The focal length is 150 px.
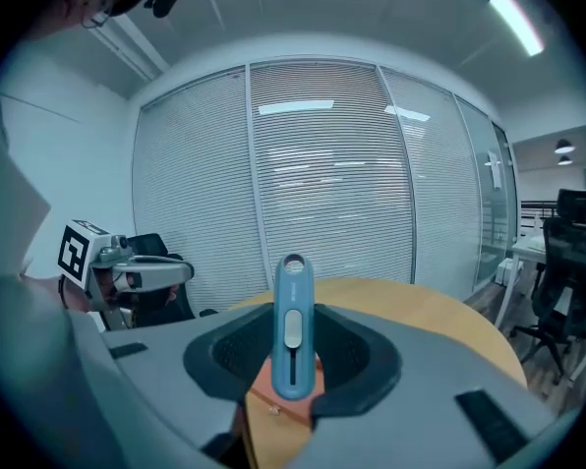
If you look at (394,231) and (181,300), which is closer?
(181,300)

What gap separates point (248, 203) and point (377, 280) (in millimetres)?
880

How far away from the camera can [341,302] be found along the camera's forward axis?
0.583 meters

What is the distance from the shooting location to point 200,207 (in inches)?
36.15

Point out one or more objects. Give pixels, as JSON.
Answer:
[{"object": "blue utility knife", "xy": [291, 320]}]

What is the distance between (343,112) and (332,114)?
3.41 inches

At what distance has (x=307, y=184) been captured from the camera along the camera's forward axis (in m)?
0.897

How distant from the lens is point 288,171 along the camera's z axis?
2.911 feet

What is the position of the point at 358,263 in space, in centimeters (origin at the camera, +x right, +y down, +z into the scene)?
(45.0, 20.5, 95.9)

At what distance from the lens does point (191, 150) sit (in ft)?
2.860

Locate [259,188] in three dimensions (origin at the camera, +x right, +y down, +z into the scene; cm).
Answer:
(-21.3, -28.9, 89.5)

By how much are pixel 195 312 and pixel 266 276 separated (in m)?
0.704

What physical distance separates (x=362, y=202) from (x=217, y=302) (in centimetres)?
125.4

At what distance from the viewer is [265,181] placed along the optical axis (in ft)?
2.927

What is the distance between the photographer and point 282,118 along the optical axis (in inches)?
33.27

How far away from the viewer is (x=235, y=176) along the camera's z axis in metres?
0.897
